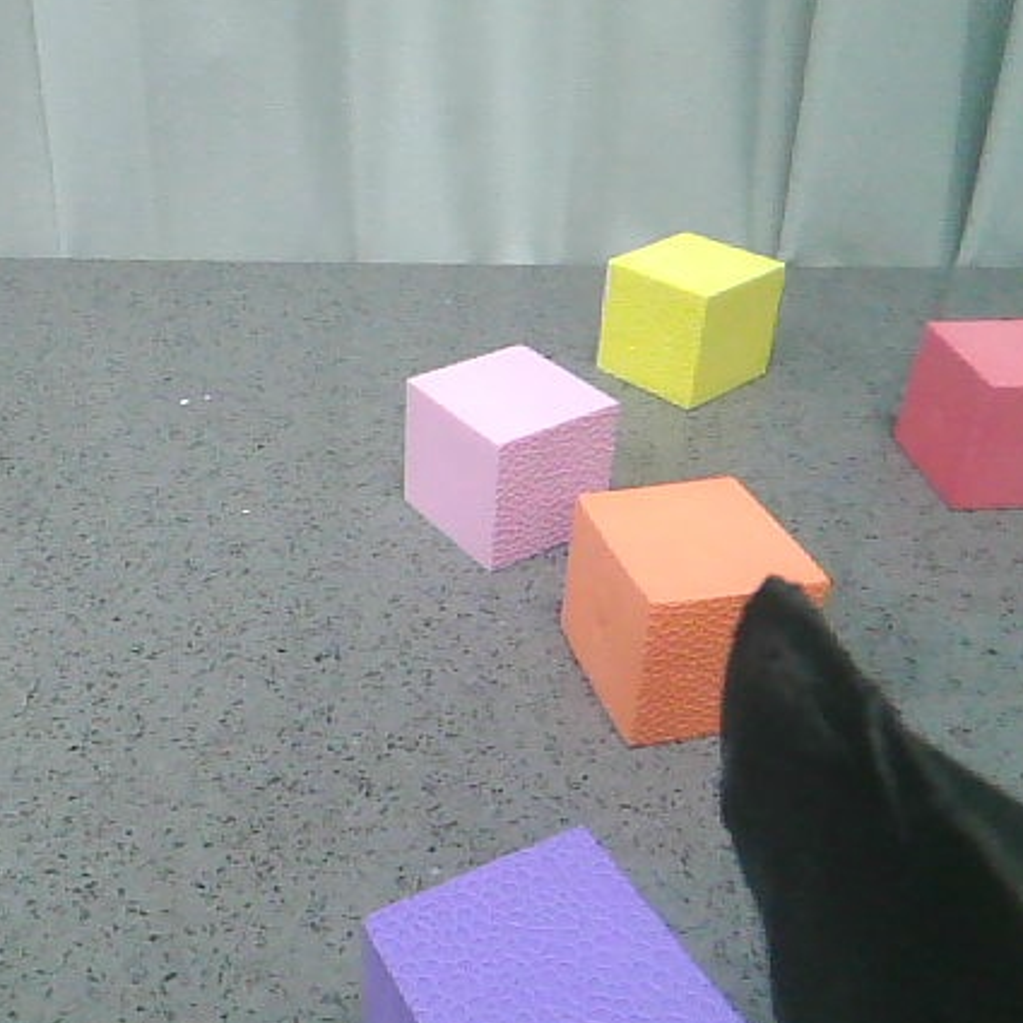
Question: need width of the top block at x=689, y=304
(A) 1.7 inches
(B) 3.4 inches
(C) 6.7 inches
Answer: B

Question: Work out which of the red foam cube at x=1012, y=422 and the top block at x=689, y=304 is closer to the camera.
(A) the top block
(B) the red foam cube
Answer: B

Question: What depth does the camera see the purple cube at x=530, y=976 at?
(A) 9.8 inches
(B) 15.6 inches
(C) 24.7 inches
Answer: A

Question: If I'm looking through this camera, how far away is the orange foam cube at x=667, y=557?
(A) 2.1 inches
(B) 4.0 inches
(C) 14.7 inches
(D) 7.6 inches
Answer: C

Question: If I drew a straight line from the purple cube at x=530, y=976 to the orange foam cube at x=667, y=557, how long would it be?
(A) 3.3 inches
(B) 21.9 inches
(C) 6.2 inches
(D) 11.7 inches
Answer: C

